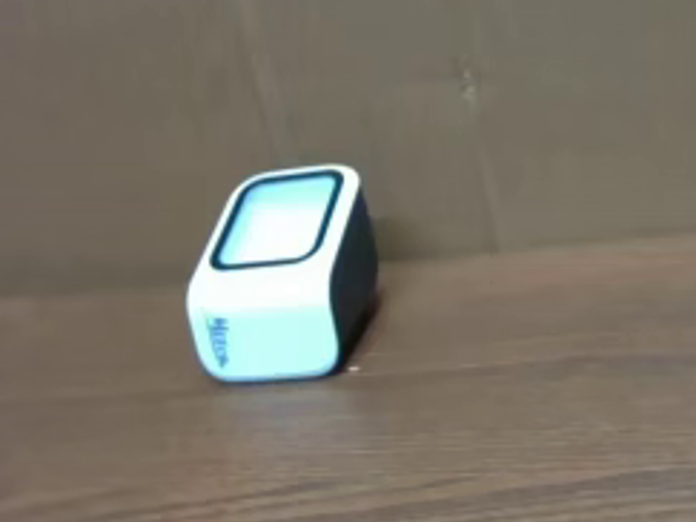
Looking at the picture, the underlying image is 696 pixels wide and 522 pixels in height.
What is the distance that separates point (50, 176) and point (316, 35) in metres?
0.259

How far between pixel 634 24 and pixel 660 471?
29.8 cm

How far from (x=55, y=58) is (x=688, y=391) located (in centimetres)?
51.7

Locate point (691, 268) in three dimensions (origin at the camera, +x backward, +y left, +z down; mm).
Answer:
(-547, -212, 4)

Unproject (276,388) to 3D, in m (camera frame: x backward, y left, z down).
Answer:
(-0.550, 0.038, 0.074)

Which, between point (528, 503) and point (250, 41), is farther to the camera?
point (250, 41)

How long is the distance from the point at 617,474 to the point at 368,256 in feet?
0.823

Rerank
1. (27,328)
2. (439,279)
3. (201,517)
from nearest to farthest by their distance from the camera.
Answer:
1. (201,517)
2. (439,279)
3. (27,328)

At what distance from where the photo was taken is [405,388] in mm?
510

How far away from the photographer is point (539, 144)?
2.009 feet

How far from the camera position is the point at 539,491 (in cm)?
39.6

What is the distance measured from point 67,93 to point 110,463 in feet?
1.049

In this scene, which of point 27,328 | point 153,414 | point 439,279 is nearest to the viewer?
point 153,414

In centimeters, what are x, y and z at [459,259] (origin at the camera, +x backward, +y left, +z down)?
(-65.5, -8.1, -0.1)

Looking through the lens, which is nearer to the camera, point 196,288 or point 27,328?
point 196,288

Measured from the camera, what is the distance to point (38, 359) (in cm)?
68.5

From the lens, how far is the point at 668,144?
579 millimetres

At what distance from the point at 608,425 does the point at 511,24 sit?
0.280 meters

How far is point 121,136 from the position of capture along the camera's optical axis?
2.399ft

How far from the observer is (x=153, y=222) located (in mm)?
755

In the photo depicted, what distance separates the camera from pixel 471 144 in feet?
2.070

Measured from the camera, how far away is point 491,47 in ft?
1.962

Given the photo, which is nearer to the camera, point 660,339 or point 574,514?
point 574,514
